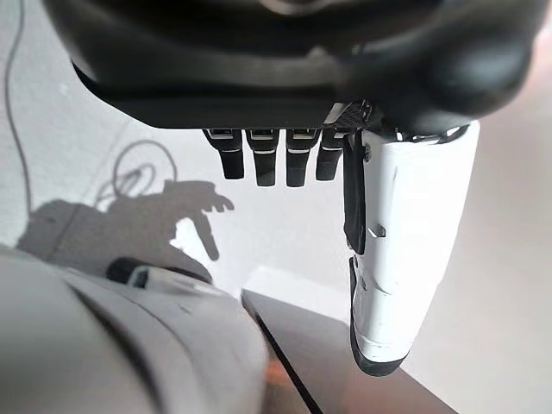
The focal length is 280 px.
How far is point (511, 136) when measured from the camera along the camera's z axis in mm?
1086

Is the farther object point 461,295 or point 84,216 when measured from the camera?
point 461,295

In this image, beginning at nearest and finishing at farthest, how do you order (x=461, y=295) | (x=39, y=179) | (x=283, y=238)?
(x=39, y=179)
(x=283, y=238)
(x=461, y=295)

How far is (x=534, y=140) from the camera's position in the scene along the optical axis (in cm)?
113.0

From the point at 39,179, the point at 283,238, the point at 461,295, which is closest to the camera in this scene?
the point at 39,179

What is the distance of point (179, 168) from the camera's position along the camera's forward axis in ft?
1.852

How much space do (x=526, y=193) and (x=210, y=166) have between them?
1.195 meters

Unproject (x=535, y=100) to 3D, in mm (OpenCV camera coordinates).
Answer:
(1045, -424, 1161)

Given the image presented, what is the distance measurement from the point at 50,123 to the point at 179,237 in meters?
0.296

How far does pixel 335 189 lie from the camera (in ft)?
2.361

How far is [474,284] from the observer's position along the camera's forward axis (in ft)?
3.039

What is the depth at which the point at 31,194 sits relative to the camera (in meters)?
0.461

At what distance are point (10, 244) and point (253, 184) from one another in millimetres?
424

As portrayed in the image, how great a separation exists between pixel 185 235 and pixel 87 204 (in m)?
0.172

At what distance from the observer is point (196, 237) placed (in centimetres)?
56.1

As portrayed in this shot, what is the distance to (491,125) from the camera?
1.050 meters

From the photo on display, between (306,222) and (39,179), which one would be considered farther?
(306,222)

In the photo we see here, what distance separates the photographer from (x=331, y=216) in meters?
0.712

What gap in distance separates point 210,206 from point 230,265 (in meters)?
0.130

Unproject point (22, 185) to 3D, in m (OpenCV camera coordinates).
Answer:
(-0.428, -0.027, 0.458)

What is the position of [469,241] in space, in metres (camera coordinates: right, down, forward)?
(0.627, 0.134, 0.949)

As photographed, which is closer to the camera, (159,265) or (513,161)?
(159,265)

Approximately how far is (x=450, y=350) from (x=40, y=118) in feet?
3.794
